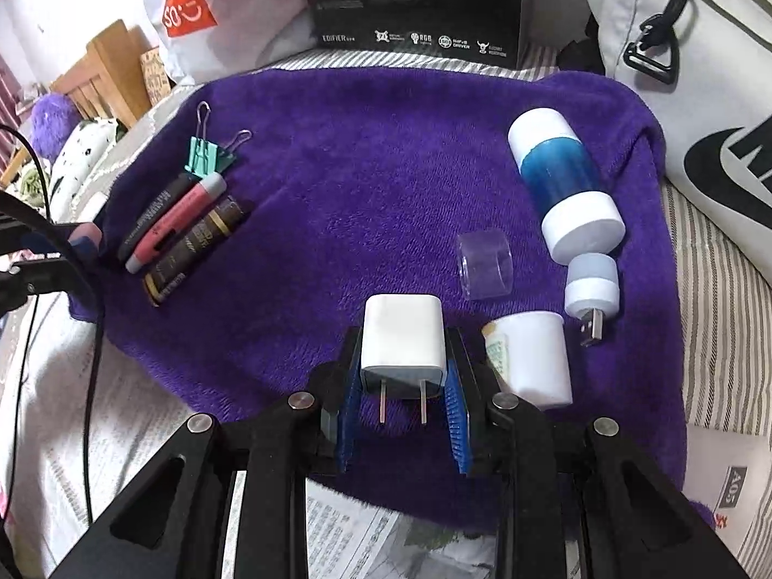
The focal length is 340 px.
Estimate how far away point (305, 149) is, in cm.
20.6
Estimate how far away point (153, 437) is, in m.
0.116
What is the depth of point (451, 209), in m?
0.164
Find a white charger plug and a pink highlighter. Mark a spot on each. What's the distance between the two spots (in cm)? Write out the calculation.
White charger plug: pixel (404, 329), depth ≈ 10.5 cm
Pink highlighter: pixel (210, 189), depth ≈ 18.4 cm
Offset across the image ≈ 13.7 cm
Depth offset = 18.4 - 10.5 = 7.9 cm
Total distance = sqrt(offset across the image^2 + depth offset^2) = sqrt(13.7^2 + 7.9^2) = 15.8 cm
